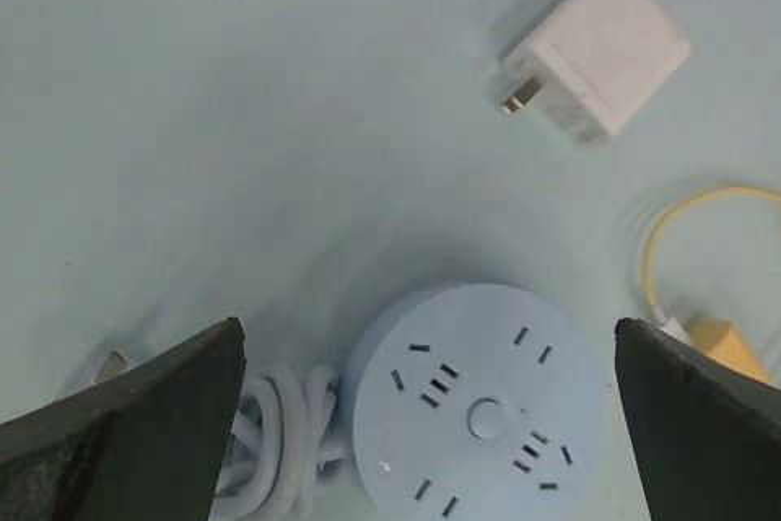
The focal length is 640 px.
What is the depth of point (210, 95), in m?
0.25
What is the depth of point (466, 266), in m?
0.27
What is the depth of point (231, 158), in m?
0.25
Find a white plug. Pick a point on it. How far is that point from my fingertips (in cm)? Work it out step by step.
Where the fingertips would meet: at (427, 333), depth ≈ 14.9 cm
White plug: at (609, 48), depth ≈ 25.6 cm
Ahead = object depth − fingertip depth = 25.6 − 14.9 = 10.7 cm
Right of the fingertips ≈ 7.2 cm
Down from the fingertips ≈ -10.2 cm
Distance = √(ahead² + right² + down²) = √(10.7² + 7.2² + (-10.2)²) = 16.4 cm
